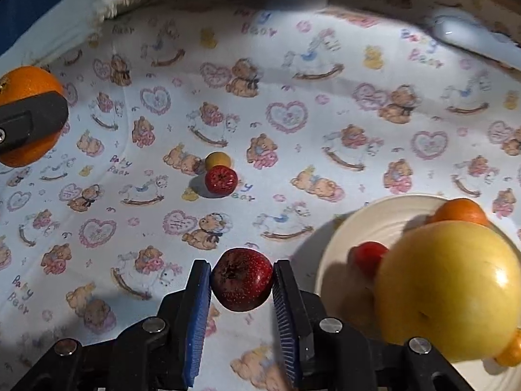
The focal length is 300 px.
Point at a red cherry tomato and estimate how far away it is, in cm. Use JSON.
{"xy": [367, 255], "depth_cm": 18.4}
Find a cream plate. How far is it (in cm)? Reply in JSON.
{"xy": [334, 252], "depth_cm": 18.5}
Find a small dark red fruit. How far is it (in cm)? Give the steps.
Location: (243, 286)
Opposite edges: (212, 276), (271, 283)
Span in pixels = √((271 - 212)² + (283 - 276)²) = 59 px
True span ≈ 2.3 cm
Depth = focal length · true span / span in pixels = 300 · 2.3 / 59 = 11.7 cm
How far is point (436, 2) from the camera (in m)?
0.22
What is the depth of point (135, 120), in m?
0.30
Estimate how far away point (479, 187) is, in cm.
22.5
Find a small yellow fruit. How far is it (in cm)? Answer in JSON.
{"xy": [217, 159], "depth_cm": 26.7}
